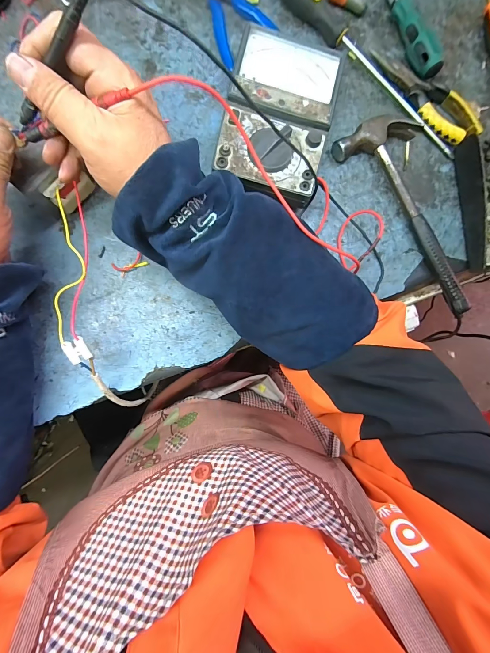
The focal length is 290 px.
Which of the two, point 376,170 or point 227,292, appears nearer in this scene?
point 227,292

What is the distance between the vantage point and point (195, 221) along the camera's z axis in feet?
0.753

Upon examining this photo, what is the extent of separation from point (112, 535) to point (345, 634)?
15.9cm

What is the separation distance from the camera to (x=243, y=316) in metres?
0.255

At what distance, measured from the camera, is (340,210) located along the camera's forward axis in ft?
1.131

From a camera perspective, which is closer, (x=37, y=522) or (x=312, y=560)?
(x=312, y=560)

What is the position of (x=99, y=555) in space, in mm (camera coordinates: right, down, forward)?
(-100, 157, 202)

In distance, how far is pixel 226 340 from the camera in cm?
32.8

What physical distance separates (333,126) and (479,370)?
130.7 centimetres

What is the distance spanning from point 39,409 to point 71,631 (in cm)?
20.3

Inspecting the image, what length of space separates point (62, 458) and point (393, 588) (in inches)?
47.68

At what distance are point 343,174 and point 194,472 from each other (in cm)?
36.1

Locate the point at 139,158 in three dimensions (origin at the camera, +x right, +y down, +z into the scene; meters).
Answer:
(-0.076, -0.122, 0.213)

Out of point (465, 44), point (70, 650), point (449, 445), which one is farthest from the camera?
point (465, 44)

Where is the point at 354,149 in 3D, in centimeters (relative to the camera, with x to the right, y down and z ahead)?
(12.9, -20.7, 34.4)

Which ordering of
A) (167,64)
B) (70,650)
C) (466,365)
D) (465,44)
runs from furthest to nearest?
(466,365) > (465,44) > (167,64) > (70,650)

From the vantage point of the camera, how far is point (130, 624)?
156 millimetres

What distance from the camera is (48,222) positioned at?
31.5cm

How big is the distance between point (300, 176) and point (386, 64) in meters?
0.209

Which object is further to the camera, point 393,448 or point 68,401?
point 68,401

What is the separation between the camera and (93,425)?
0.600 meters

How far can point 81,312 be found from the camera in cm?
31.8

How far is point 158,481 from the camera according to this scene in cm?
23.7
